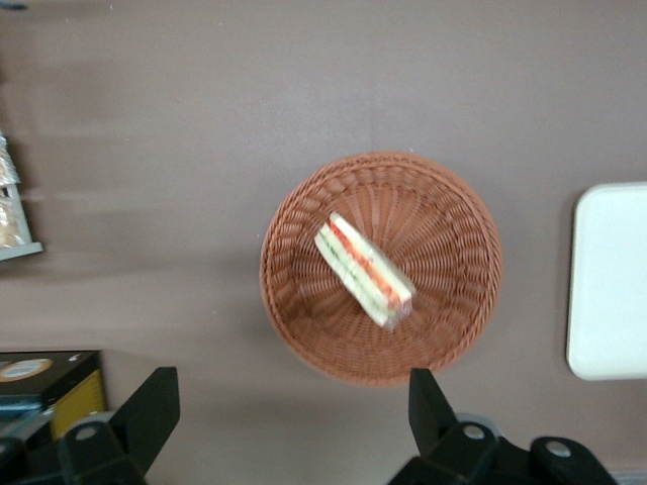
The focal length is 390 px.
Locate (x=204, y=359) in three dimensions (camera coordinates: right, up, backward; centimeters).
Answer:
(-17.3, -15.9, -55.7)

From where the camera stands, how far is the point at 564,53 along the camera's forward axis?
1.578 feet

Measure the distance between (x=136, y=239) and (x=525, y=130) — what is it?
530mm

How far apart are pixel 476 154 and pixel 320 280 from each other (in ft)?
0.85

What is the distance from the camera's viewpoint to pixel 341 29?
0.48m

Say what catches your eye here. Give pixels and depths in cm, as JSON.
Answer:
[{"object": "cream tray", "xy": [609, 283], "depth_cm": 52.7}, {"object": "sandwich", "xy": [364, 270], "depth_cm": 43.4}, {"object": "round reddish-brown basket", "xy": [461, 302], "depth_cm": 50.8}]

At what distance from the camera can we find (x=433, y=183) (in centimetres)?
46.5

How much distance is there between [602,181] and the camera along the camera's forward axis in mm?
507

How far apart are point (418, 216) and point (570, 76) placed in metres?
0.26

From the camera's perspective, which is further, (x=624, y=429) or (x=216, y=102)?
(x=624, y=429)

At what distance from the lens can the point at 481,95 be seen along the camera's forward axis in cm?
49.1

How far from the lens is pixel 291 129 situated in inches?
19.73

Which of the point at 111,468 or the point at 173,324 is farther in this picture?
the point at 173,324

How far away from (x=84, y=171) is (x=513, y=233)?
0.57m

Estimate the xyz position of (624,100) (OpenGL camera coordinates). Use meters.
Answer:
(0.374, 0.185, -0.490)

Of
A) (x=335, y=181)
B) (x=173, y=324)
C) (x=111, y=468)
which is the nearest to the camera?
(x=111, y=468)

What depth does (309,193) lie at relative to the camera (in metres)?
0.46

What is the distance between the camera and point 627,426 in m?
0.56
